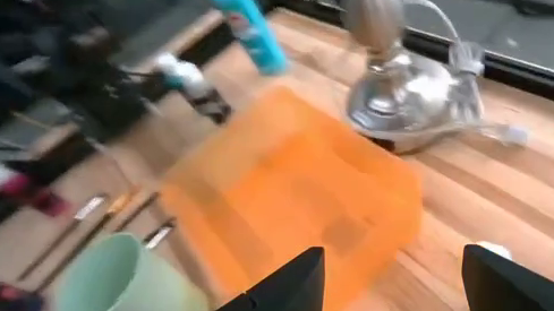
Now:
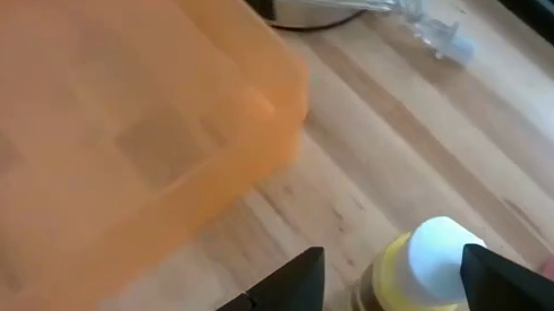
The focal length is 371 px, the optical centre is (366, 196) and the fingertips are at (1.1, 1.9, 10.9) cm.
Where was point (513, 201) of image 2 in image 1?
out of view
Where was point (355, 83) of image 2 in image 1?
[450, 174]
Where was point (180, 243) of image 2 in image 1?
[359, 290]
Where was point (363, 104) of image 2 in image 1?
[458, 185]
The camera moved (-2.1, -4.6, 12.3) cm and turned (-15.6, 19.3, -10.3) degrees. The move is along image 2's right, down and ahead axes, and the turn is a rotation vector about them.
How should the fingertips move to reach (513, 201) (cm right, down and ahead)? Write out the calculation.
Same point in image 1: out of view, so can't triangulate
Depth by eye: about 22.9 cm
Right of the camera = (x - centre x) * depth / focal length = (513 - 366) * 22.9 / 371 = 9.1 cm
Down from the camera = (y - centre y) * depth / focal length = (201 - 196) * 22.9 / 371 = 0.3 cm
Offset = (right, down, depth) - fingertips = (9.1, 0.3, 22.9) - (1.1, 1.9, 10.9) = (8.0, -1.6, 12.0) cm
If I closed now, would that point be between the fingertips? no
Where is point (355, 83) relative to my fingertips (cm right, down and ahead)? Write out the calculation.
Same point in image 1: (450, 174)
Lens distortion: small, but there's too little parallax to triangulate reliably
Depth by eye: about 24.6 cm
Right of the camera = (x - centre x) * depth / focal length = (355 - 366) * 24.6 / 371 = -0.7 cm
Down from the camera = (y - centre y) * depth / focal length = (83 - 196) * 24.6 / 371 = -7.5 cm
Offset = (right, down, depth) - fingertips = (-0.7, -7.5, 24.6) - (1.1, 1.9, 10.9) = (-1.8, -9.4, 13.7) cm
If I closed now, would that point be between the fingertips? no
